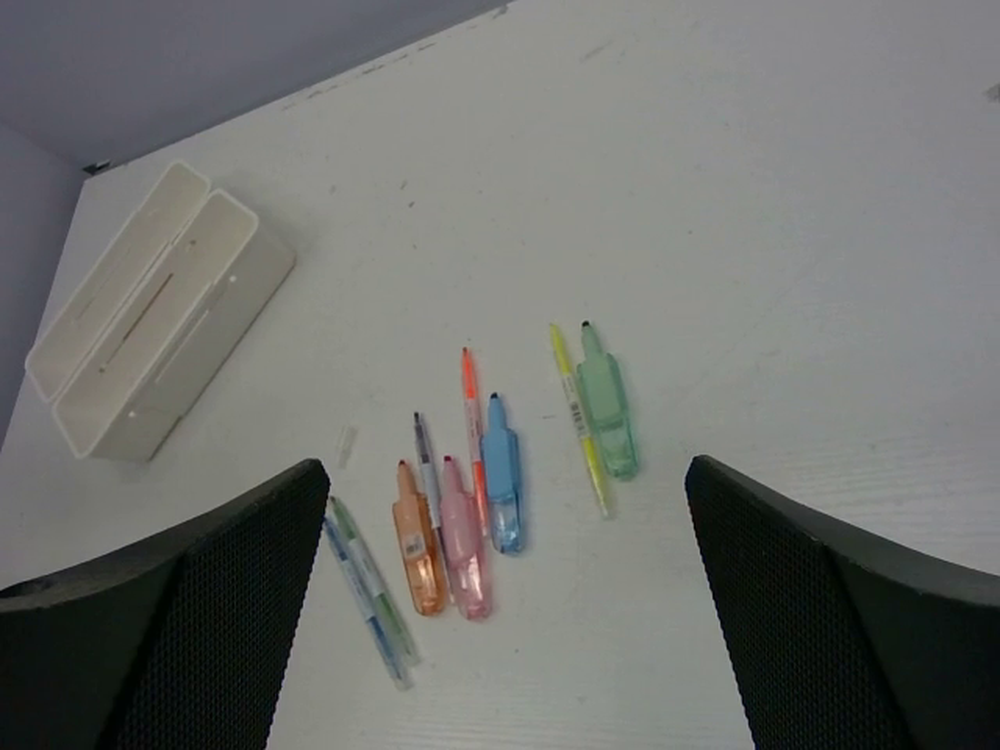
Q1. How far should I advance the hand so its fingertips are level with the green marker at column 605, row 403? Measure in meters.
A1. 0.167 m

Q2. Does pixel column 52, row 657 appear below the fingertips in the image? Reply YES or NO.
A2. YES

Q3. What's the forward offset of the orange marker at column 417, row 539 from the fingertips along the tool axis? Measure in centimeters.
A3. 10.8 cm

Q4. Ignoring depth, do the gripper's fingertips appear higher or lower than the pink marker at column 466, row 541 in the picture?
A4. higher

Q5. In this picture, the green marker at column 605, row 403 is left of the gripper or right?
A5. right

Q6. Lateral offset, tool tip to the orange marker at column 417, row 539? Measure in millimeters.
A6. 64 mm to the left

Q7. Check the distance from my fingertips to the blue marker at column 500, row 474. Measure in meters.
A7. 0.271 m

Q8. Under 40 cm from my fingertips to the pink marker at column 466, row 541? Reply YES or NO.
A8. YES

